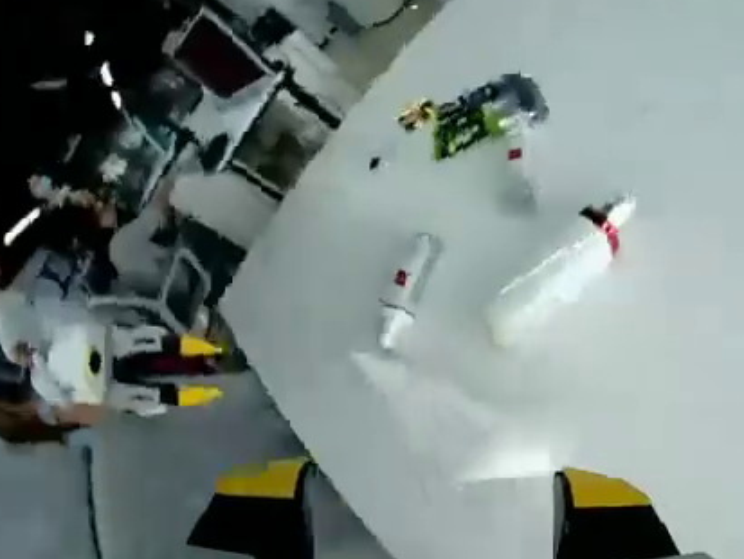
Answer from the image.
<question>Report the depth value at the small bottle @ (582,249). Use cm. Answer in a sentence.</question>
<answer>Relative to the camera, the small bottle @ (582,249) sits at a depth of 27.4 centimetres.</answer>
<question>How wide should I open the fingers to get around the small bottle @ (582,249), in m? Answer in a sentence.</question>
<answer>The true width of the small bottle @ (582,249) is 0.040 metres.</answer>
